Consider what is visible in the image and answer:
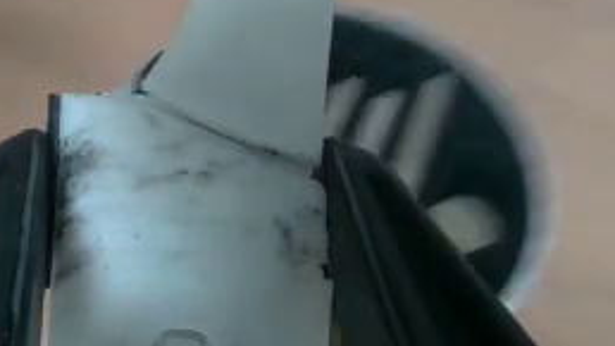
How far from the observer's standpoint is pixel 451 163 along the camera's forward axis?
10.93 inches

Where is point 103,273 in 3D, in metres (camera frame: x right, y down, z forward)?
(-0.033, 0.016, 0.122)

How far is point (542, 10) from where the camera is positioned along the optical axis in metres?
0.638

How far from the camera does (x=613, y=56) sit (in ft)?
2.017

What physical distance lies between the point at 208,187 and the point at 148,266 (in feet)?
0.052

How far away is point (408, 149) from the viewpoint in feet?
0.912

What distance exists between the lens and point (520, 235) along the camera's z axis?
266 mm

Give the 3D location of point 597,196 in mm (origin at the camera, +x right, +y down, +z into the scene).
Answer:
(175, 15, 538)

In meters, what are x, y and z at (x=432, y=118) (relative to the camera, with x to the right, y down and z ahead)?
(0.041, -0.019, 0.285)

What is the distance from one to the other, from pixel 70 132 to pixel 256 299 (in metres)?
0.041

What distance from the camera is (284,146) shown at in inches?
5.11

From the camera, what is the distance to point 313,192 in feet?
0.430

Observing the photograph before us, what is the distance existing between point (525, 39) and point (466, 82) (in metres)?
0.347

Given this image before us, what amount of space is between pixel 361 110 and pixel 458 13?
368mm

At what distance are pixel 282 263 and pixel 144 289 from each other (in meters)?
0.023

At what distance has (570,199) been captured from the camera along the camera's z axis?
53.5cm

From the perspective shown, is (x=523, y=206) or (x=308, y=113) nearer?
(x=308, y=113)

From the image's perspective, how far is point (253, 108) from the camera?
12.9 centimetres
